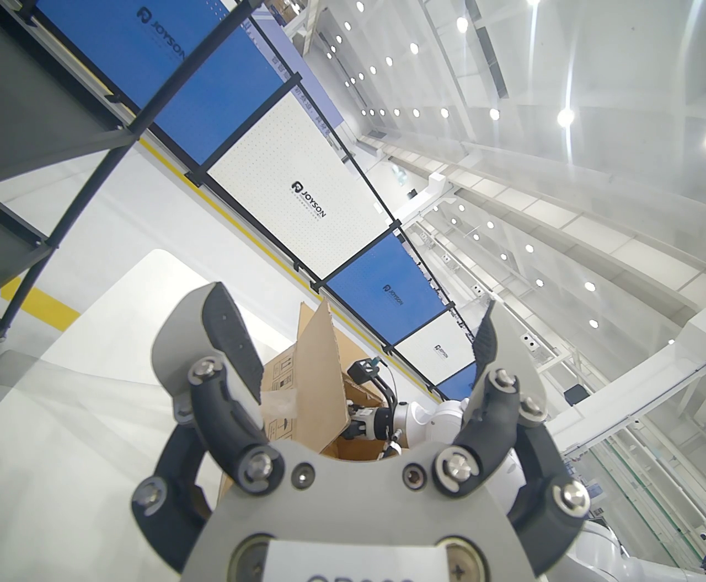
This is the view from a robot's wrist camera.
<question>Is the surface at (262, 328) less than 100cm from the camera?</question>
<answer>yes</answer>
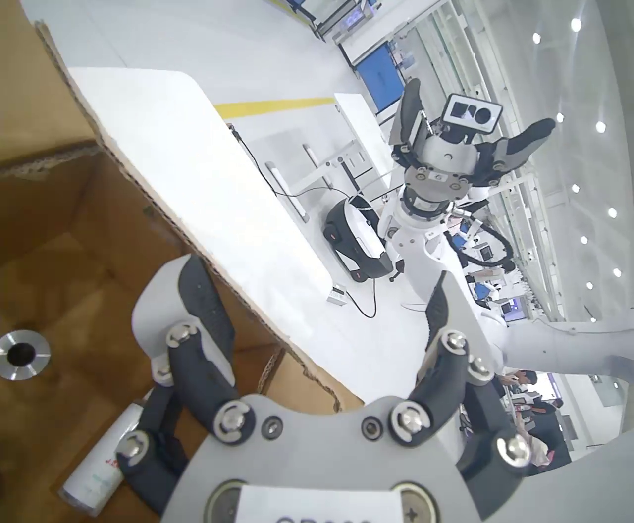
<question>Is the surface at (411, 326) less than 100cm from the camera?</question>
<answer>no</answer>
